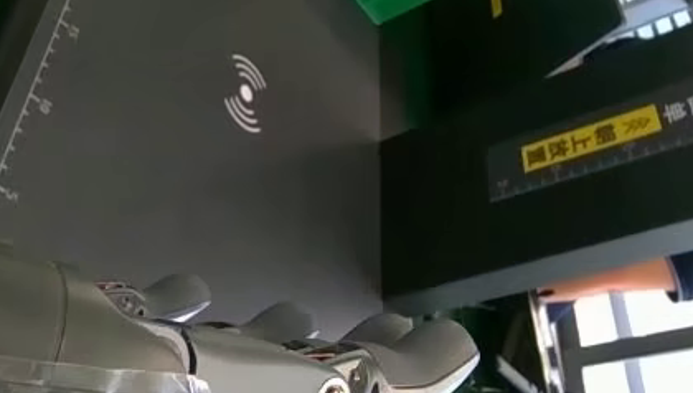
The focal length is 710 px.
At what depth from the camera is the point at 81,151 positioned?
0.329 m

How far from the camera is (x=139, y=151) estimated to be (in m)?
0.363

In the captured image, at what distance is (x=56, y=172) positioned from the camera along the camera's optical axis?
313 millimetres

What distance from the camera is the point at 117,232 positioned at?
33.5cm

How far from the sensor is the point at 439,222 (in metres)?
0.542

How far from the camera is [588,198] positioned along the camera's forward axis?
0.484 m

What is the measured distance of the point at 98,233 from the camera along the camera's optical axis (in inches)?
12.75

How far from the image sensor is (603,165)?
0.490 metres

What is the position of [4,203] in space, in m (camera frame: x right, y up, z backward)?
(-0.142, -0.003, -0.284)

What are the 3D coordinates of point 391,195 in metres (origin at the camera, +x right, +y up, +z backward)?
(0.035, 0.001, -0.581)

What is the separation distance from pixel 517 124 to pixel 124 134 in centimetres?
30.8

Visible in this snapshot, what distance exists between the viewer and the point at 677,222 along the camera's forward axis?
0.447 m

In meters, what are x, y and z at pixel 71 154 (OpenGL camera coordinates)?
(-0.129, 0.020, -0.323)
